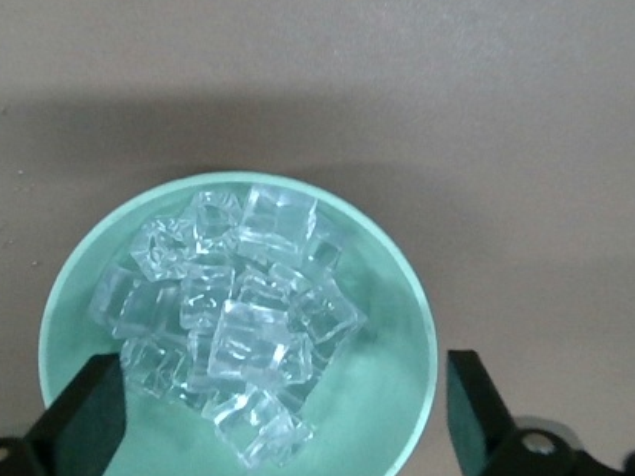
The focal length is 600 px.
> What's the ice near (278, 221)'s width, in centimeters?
2.6 cm.
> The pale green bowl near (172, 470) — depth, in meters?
0.230 m.
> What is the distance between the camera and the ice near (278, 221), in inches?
8.5 in.
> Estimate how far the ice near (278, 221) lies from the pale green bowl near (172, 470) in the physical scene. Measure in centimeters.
10.9 cm.
